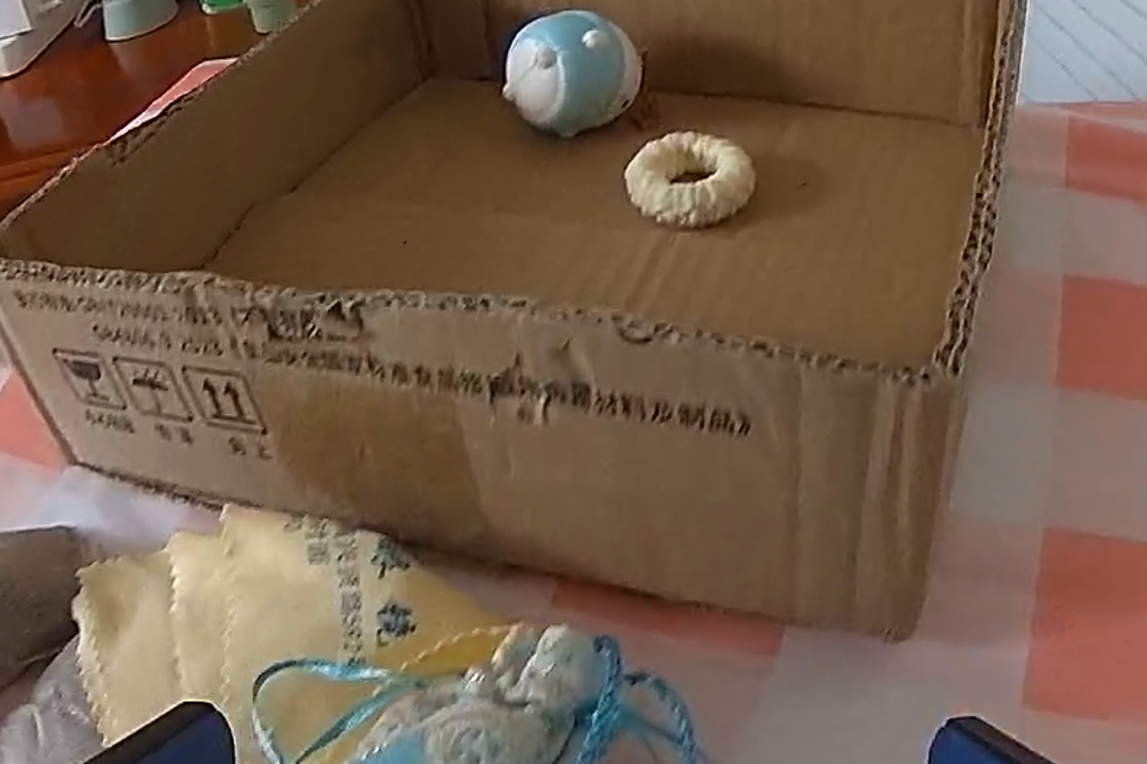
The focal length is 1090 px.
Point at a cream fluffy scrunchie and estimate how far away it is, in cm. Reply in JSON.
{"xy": [658, 183], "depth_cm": 33.1}
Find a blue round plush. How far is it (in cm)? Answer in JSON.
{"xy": [577, 66], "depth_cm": 35.7}
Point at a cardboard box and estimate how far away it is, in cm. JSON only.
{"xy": [674, 446], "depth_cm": 20.5}
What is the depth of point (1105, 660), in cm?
22.0
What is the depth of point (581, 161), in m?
0.37
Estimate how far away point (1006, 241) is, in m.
0.34
